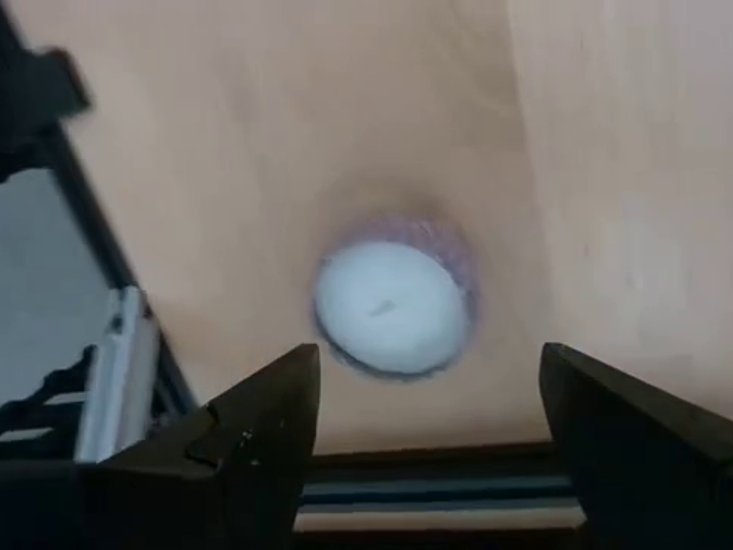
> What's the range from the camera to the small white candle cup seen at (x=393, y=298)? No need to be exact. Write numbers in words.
One hundred seventy-eight millimetres.
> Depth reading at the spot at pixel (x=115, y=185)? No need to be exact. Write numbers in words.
Two hundred thirty millimetres.
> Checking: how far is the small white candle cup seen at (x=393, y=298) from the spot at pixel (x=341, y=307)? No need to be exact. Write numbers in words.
Twenty-one millimetres.
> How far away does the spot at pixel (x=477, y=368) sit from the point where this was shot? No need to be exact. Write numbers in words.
Two hundred twenty millimetres.
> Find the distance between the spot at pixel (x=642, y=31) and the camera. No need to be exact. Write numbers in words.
One hundred fifty-four millimetres.
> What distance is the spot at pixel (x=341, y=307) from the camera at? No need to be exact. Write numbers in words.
One hundred eighty-five millimetres.
